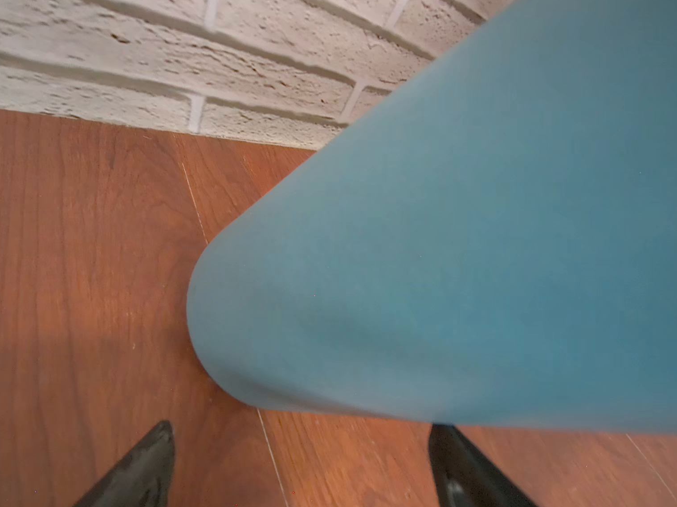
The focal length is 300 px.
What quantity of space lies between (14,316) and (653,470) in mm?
519

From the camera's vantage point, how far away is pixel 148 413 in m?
0.129

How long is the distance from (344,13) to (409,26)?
8.0 centimetres

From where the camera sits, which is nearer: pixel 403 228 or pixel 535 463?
pixel 403 228

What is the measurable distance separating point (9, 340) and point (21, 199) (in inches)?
3.21

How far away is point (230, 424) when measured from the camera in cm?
14.5

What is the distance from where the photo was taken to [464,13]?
0.332 m

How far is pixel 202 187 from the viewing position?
0.228m

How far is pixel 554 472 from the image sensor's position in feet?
0.817

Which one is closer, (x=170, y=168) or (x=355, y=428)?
(x=355, y=428)

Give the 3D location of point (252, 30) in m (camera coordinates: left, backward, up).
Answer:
(0.071, -0.238, 0.168)

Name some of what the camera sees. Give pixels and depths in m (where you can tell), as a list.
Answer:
- reddish wooden tabletop [21, 260]: 0.135 m
- white brick wall [115, 52]: 0.199 m
- teal vase [484, 260]

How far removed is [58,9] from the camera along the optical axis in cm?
16.9

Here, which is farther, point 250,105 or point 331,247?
point 250,105

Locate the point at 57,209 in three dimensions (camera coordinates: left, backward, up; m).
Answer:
(0.166, -0.159, 0.024)

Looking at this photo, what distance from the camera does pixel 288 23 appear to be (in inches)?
9.82

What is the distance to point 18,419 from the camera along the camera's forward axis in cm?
10.5
